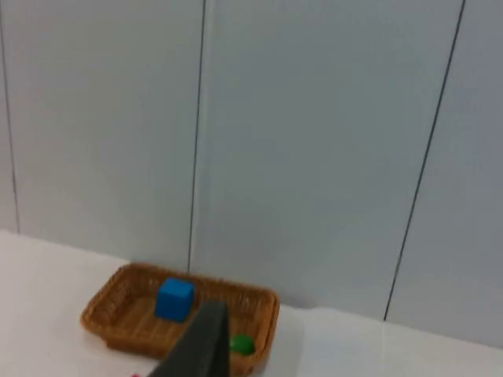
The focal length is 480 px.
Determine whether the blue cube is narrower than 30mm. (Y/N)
N.

